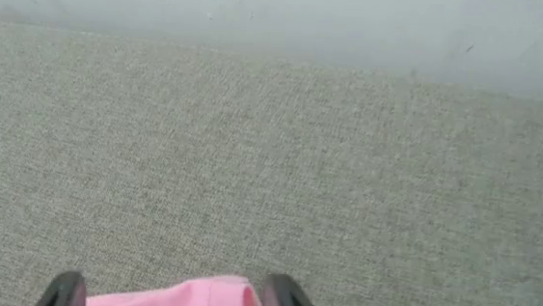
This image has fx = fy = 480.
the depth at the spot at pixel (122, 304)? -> 15.4 centimeters.
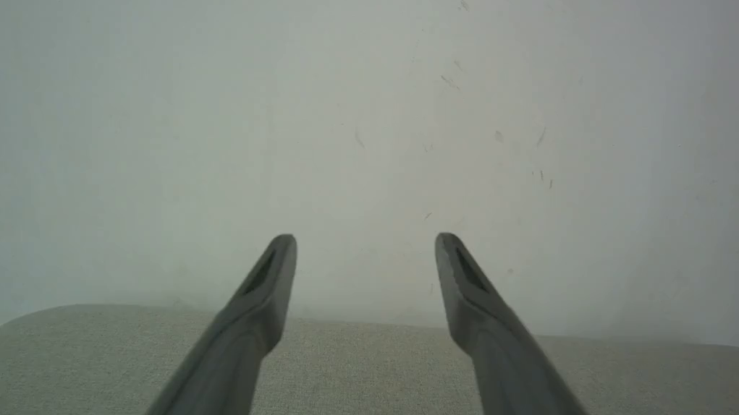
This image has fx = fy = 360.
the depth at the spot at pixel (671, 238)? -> 57.5 centimeters.
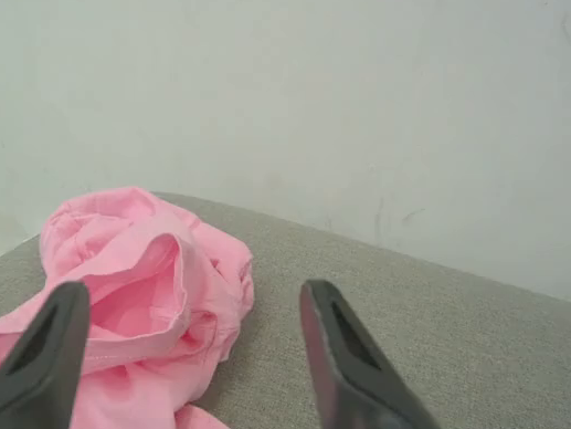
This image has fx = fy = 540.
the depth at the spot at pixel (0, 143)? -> 83.7 centimeters.
